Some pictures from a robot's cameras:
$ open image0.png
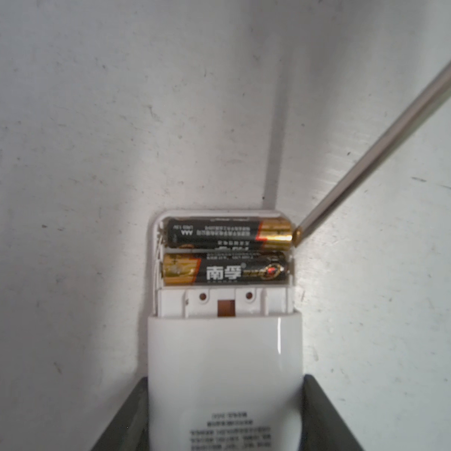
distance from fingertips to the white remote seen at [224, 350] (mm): 26
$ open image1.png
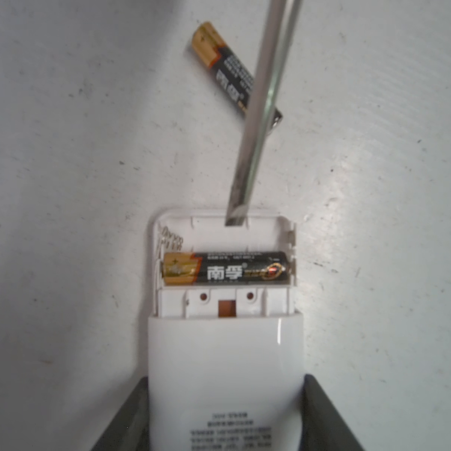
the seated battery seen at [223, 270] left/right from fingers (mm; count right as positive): +3
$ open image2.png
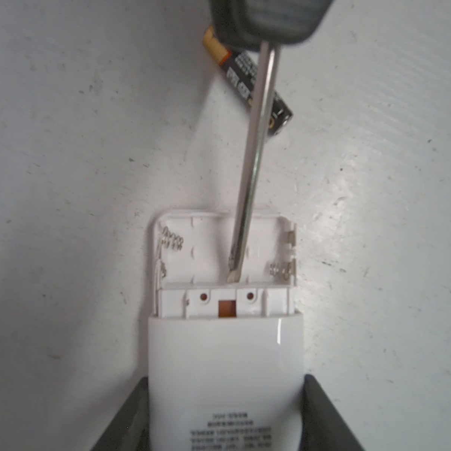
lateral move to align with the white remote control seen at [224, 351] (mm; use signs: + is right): +2
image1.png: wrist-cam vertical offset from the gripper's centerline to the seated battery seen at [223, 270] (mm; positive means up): +41
